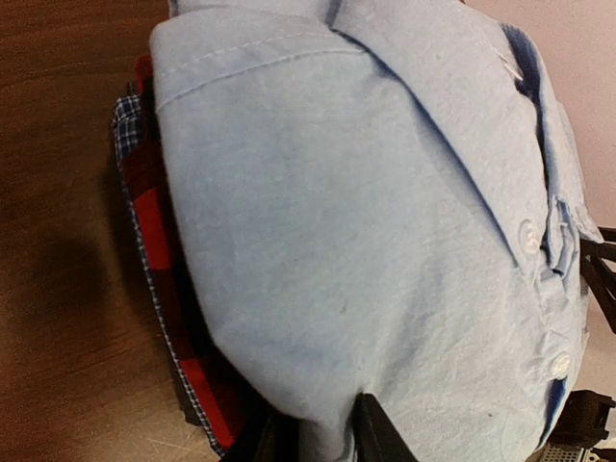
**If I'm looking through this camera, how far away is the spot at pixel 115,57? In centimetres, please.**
~13.3 centimetres

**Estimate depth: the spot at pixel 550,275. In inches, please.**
~4.3 inches

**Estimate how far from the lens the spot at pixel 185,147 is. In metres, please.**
~0.063 metres

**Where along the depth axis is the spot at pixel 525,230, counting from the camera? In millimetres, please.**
~98 millimetres

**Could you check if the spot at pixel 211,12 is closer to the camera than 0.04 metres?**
no

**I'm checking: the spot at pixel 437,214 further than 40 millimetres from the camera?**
yes

